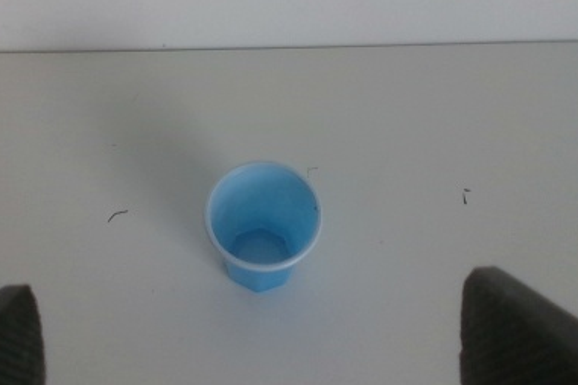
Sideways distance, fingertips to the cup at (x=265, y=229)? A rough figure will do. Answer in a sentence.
It comes to 17 mm to the right.

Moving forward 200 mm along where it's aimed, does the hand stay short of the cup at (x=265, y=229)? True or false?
True.

